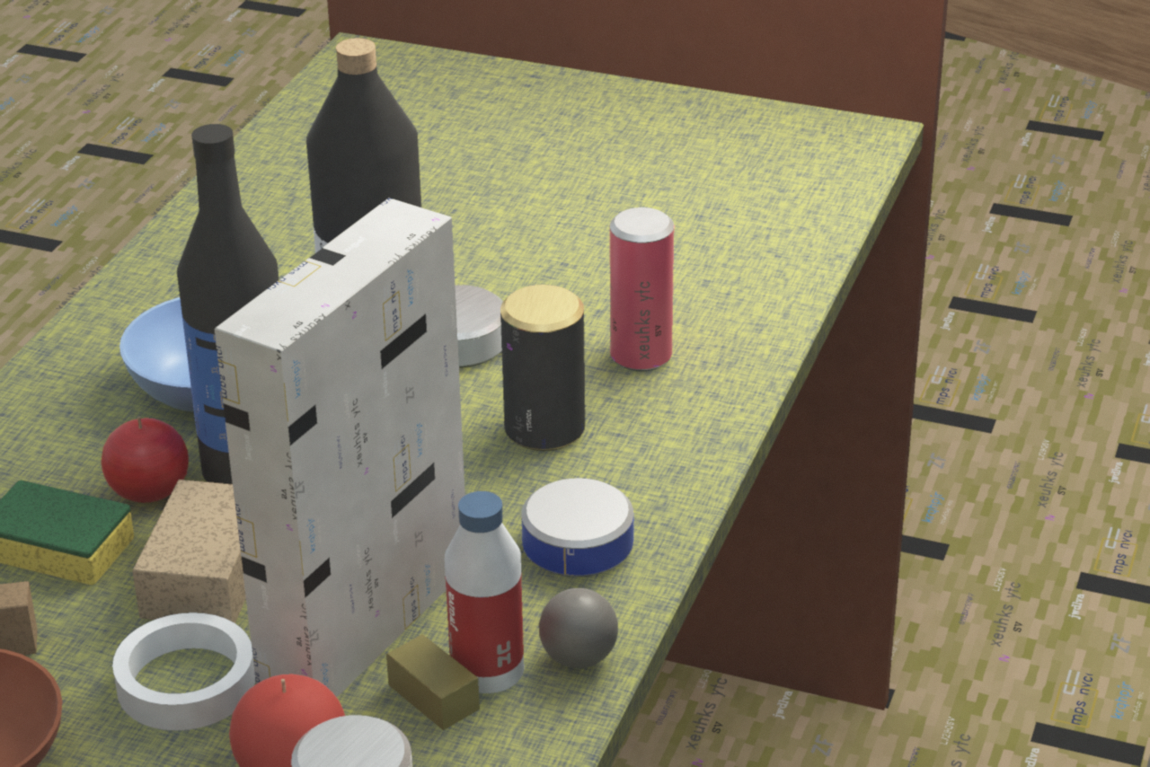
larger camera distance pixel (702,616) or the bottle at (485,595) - Pixel (702,616).
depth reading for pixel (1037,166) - 12.7 feet.
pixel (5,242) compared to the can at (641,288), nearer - The can at (641,288).
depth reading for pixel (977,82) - 13.5 feet.
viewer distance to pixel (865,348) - 8.3 feet.
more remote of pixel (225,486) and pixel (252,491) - Pixel (225,486).
